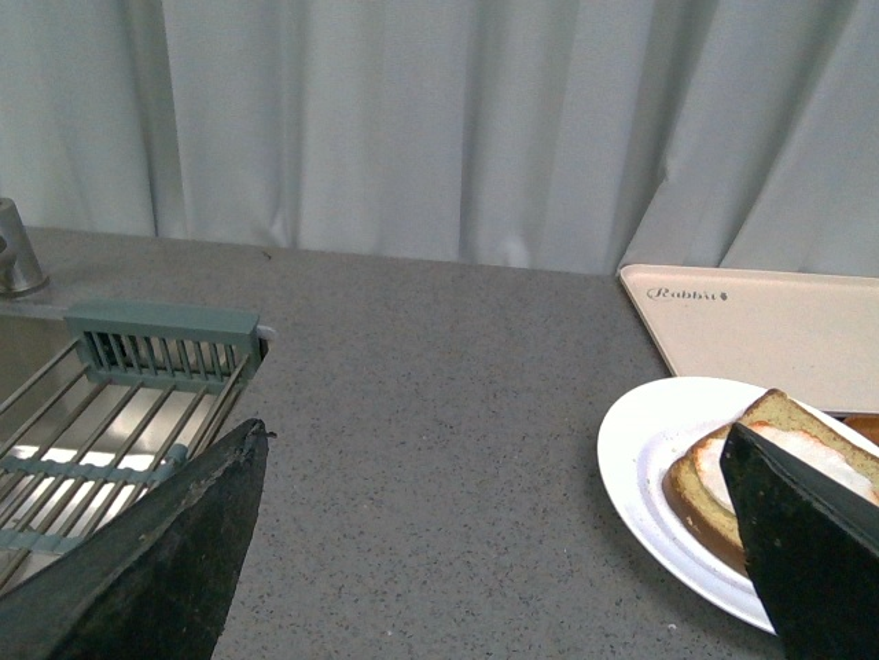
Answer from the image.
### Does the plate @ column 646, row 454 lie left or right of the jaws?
Right, I think.

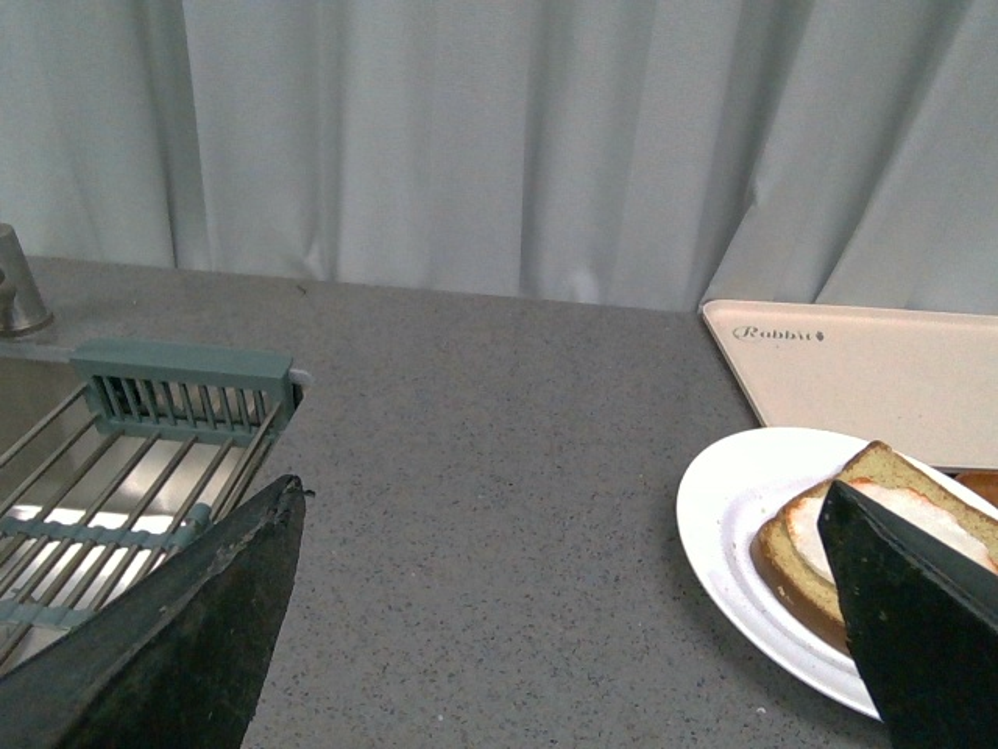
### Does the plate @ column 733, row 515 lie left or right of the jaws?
Right, I think.

